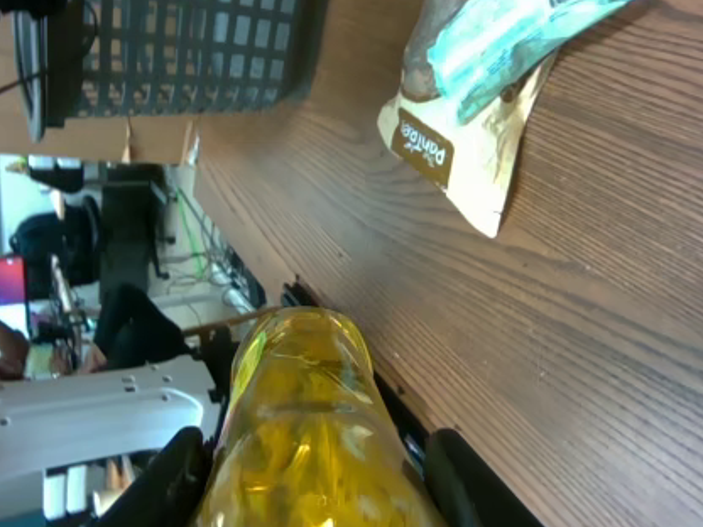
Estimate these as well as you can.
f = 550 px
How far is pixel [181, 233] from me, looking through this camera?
Pixel [181, 233] sits about 138.1 in away.

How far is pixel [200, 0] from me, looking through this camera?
Pixel [200, 0] sits about 18.9 in away.

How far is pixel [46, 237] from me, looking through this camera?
Pixel [46, 237] sits about 135.5 in away.

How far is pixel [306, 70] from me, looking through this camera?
Pixel [306, 70] sits about 23.7 in away.

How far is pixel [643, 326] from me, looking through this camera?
Pixel [643, 326] sits about 12.6 in away.

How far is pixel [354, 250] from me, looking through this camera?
Pixel [354, 250] sits about 22.1 in away.

